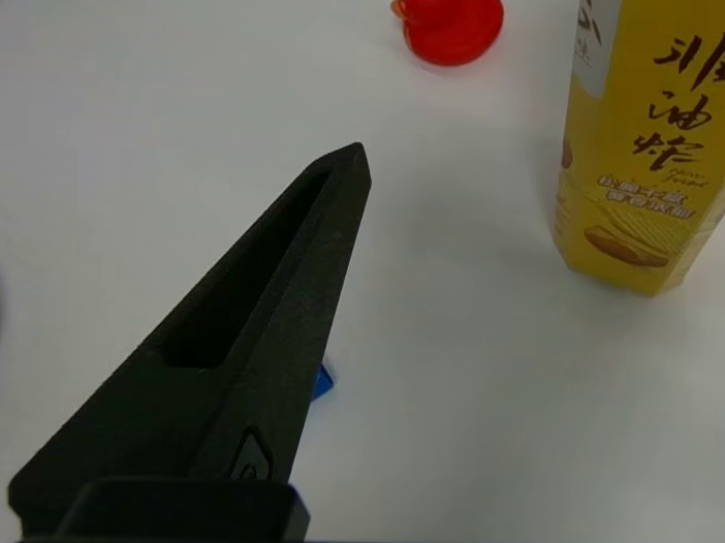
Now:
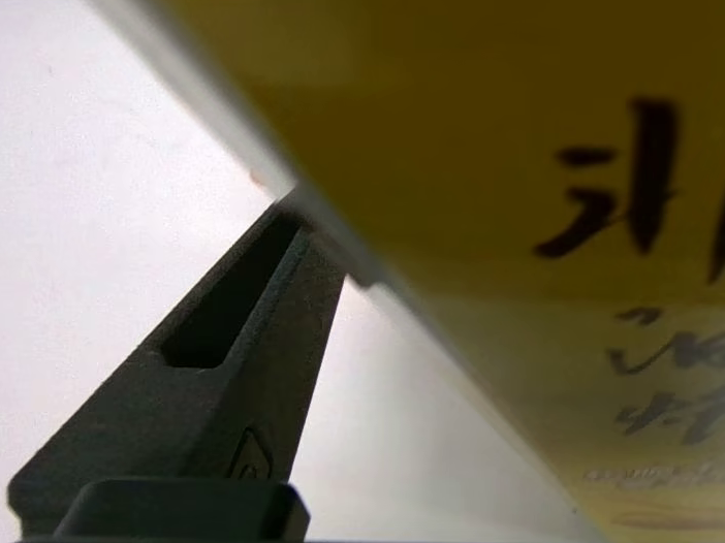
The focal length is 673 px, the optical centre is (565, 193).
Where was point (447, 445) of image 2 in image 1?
[495, 207]
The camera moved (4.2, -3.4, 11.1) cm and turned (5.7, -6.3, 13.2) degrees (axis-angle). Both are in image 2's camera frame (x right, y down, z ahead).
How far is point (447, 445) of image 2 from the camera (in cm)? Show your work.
Same point in image 1: (495, 207)
Lens distortion: small
Without the rotation = (495, 207) rotated by (-5.7, 6.3, -13.2) degrees = (581, 281)
Parallax in y = 281 − 445 = -164 px
Pixels from centre = 281 − 193 = 88 px
Depth = (focal length × move down − pixels from centre × move ahead) ÷ parallax = (673 × (-3.4) − 88 × 11.1) ÷ (-164) = (-2288.2 − 976.8) ÷ (-164) = -3265 ÷ (-164) = 19.9 cm
